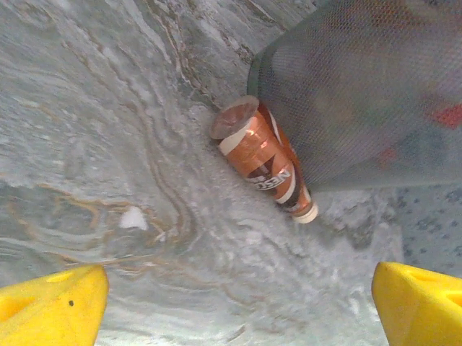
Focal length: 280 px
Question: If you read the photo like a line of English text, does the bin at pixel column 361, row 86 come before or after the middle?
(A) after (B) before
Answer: A

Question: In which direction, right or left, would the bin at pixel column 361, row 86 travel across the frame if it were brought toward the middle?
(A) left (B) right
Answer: A

